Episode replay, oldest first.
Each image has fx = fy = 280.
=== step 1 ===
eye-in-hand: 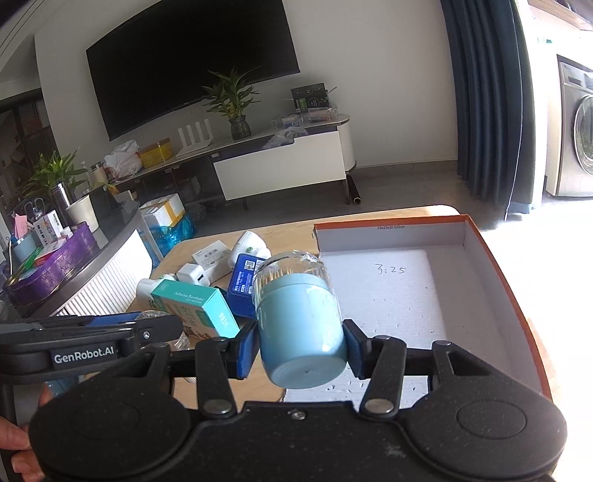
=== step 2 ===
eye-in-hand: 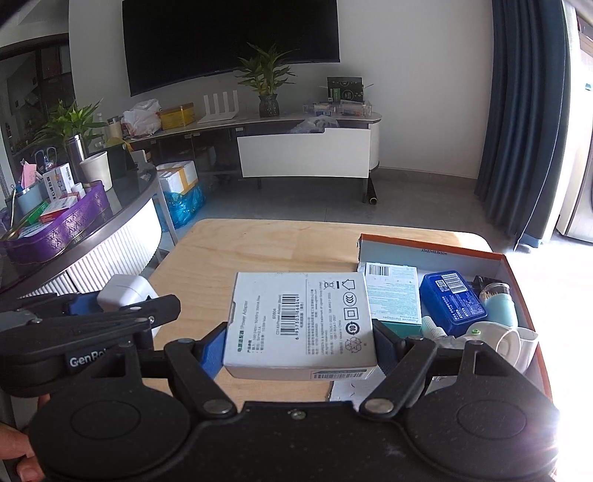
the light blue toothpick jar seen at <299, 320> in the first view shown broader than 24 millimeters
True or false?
True
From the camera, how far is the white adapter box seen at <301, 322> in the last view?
Approximately 119 millimeters
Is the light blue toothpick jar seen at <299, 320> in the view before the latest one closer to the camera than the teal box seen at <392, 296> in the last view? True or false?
True
